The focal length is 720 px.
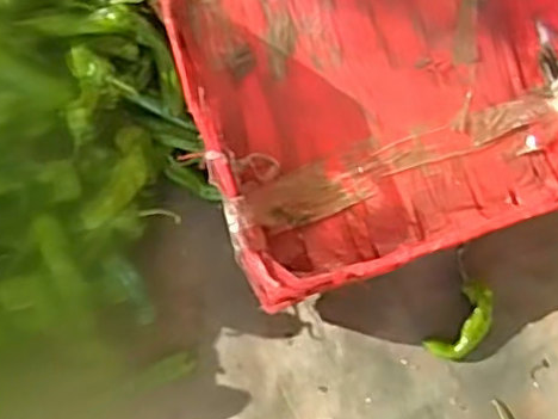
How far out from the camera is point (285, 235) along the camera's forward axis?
1077 millimetres

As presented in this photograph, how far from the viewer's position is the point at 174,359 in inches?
44.65

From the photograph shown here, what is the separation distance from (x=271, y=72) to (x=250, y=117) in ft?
0.242

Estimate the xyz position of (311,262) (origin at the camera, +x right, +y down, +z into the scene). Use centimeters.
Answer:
(5.2, 7.3, 108.5)

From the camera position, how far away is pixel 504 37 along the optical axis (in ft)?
3.575

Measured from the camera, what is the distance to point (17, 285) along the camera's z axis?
1.105 metres

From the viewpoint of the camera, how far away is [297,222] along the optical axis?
1.082m

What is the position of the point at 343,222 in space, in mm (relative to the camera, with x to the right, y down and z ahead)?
(101, 18, 1103)

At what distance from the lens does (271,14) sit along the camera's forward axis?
3.516 ft

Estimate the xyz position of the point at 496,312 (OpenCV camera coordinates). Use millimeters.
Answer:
(330, 154, 1089)

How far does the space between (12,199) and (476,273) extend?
67.0cm

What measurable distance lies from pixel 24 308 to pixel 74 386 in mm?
130

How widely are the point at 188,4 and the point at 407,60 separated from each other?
1.111 ft

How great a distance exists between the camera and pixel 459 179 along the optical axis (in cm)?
112.2

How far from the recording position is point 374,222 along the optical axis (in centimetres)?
111.2

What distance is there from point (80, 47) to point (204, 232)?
1.049ft

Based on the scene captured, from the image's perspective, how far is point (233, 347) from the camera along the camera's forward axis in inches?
44.82

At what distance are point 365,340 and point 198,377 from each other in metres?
0.248
